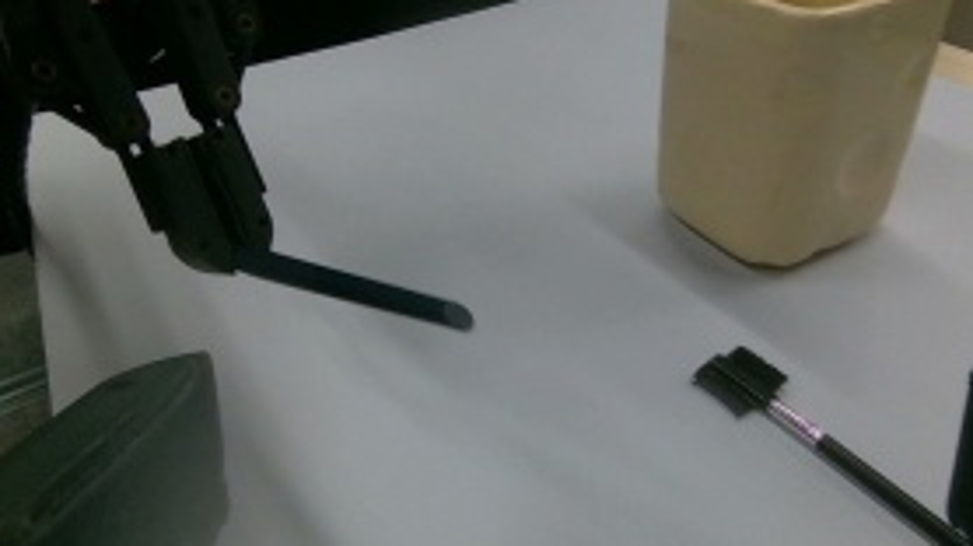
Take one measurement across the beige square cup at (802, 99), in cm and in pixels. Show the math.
True size ≈ 10.1 cm
Endpoints: (664, 59), (912, 132)
Apparent size = sqrt((912 - 664)^2 + (132 - 59)^2) = 259 px
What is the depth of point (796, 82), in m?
0.261
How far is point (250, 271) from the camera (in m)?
0.218
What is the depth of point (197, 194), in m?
0.207
